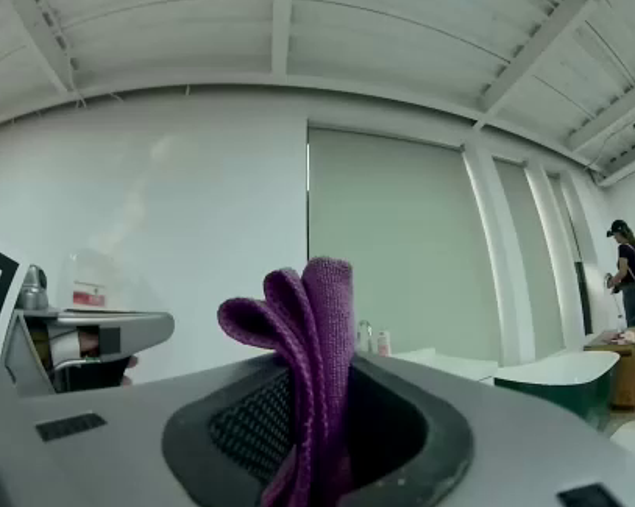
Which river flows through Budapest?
The Danube
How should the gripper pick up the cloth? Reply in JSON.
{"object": "purple cloth", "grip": "pinch the folded fabric between the fingers", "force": "gentle but firm", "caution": "keep the loose folds from snagging"}
Tell me: the cloth @ 315,347 or point 493,225, which is nearer the camera?
the cloth @ 315,347
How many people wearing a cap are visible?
There is one person wearing a cap.
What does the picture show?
A folded purple cloth stands upright in a dark-rimmed opening of a grey device, in a white room with tall covered windows and a person in a cap off to the right.
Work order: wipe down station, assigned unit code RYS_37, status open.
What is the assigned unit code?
The assigned unit code is RYS_37.
what's the real distance point 276,28 to the cloth @ 315,347
Use cm.
177.3 centimetres
How far does point 192,386 lie from the point of view of this shot? Use cm.
7.0 centimetres
Point 167,105 is less than 70 centimetres from camera, true? Answer yes or no.
no
